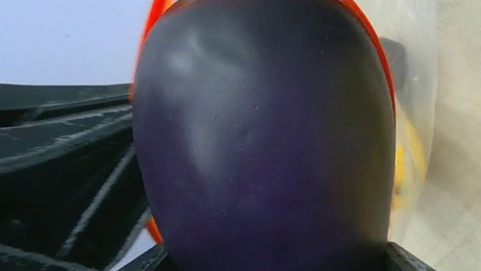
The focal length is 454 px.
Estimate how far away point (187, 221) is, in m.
0.107
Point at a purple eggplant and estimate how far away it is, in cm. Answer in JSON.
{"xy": [266, 166], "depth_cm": 10.0}
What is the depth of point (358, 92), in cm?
10.5
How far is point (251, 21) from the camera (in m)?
0.101
